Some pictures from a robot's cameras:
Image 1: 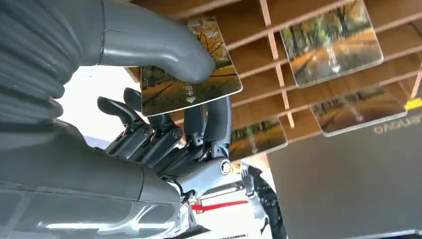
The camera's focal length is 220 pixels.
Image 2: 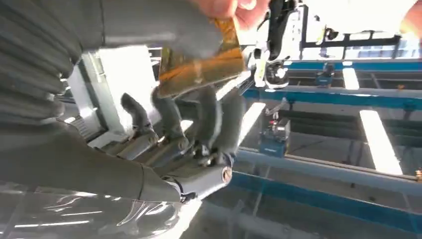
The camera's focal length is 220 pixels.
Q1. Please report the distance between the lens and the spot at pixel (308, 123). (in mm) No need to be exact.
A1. 3152 mm

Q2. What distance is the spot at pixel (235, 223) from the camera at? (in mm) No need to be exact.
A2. 2029 mm

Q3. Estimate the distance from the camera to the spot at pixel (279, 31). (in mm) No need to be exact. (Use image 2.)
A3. 1655 mm

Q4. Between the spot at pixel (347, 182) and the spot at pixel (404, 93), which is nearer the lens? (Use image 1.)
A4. The spot at pixel (404, 93)

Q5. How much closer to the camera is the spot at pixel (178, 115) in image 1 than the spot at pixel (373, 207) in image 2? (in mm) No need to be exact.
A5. 1599 mm

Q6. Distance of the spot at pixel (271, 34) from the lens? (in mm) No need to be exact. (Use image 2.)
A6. 1667 mm

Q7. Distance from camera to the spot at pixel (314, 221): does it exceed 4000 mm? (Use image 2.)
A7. No

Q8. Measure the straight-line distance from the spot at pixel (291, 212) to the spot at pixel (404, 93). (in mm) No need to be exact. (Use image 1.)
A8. 180 mm

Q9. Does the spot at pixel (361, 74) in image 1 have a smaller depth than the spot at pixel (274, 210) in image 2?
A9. Yes

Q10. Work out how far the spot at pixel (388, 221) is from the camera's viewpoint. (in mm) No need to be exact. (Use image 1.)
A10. 229 mm

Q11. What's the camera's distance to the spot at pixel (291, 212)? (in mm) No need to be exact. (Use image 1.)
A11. 275 mm

